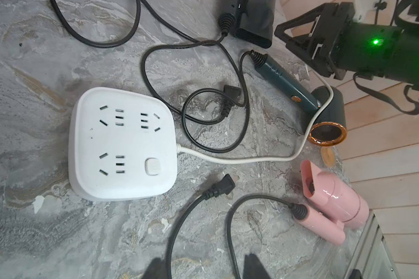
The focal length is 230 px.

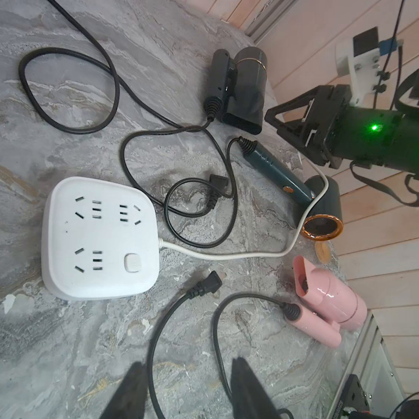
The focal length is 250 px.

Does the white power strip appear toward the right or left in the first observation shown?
left
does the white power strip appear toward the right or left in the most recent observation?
left
